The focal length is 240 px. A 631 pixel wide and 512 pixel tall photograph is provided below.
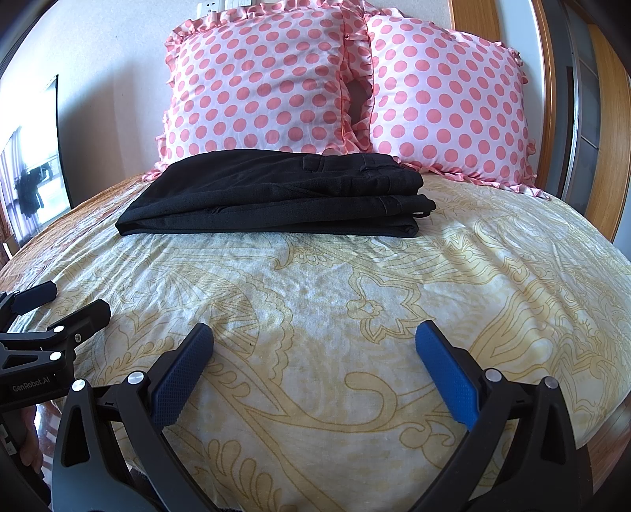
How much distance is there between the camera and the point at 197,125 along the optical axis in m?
0.415

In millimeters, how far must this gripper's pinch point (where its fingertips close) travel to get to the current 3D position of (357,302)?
27

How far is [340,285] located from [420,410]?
9.0 centimetres

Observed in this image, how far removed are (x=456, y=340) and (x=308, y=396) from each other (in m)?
0.081

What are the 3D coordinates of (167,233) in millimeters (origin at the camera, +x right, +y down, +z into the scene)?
(-149, -23, 214)

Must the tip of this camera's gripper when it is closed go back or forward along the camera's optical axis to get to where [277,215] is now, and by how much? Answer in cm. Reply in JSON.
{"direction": "forward", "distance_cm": 6.1}

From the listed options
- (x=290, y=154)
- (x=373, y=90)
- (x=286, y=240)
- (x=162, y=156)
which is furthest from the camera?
(x=162, y=156)

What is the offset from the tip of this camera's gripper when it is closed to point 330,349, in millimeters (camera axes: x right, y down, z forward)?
(6, 8, -19)

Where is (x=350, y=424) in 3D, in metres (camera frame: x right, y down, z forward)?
(0.014, 0.066, 0.078)

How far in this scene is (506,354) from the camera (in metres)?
0.093

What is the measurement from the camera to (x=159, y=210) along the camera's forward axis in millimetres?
198

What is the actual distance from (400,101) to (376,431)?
0.488 metres

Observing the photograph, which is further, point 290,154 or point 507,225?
point 290,154

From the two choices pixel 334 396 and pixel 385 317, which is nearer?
pixel 334 396

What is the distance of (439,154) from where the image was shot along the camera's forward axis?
38.7 cm

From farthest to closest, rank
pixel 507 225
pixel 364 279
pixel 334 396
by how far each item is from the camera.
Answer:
pixel 507 225, pixel 364 279, pixel 334 396

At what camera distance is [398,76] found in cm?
35.2

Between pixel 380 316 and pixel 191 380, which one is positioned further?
pixel 380 316

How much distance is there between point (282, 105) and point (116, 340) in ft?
1.491

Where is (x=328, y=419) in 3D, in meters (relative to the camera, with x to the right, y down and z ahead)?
(0.005, 0.064, 0.080)

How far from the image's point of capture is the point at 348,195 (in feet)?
0.635

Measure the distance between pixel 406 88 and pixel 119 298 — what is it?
517mm

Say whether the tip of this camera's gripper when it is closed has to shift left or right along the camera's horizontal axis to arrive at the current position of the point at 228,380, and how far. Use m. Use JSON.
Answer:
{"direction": "left", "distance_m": 0.040}

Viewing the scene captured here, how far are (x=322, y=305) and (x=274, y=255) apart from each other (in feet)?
0.199

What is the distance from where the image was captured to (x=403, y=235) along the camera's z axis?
0.202 metres

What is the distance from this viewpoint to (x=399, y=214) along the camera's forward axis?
202 mm

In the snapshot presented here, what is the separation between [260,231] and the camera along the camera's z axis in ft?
0.693
